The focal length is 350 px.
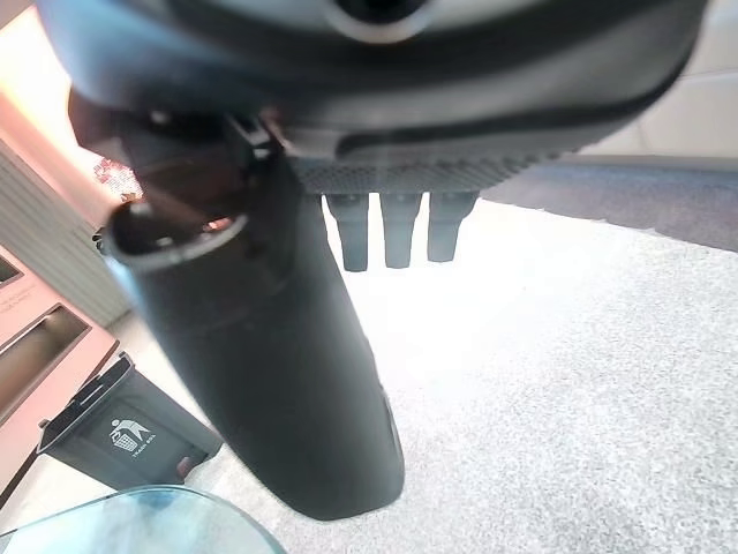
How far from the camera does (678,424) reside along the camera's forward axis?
0.38m

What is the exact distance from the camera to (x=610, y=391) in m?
0.45

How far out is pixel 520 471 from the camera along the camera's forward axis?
0.45m

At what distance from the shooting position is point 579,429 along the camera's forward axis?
0.44m

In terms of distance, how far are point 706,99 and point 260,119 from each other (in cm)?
69.8

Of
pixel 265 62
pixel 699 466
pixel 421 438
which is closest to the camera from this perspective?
pixel 265 62

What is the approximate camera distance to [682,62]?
0.163 feet

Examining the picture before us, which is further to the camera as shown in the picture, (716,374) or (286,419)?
(716,374)

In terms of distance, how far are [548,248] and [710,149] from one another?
0.29m

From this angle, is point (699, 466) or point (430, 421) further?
point (430, 421)

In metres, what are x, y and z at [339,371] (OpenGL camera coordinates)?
(-0.006, -0.016, -0.067)

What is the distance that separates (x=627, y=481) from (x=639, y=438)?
5.3 centimetres

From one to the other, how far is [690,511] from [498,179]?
1.451ft

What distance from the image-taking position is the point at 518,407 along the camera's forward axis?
51.2 cm

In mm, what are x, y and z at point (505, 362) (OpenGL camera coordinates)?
(227, -123, -587)

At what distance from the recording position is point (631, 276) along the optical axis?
0.56 meters

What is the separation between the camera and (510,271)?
75.6cm
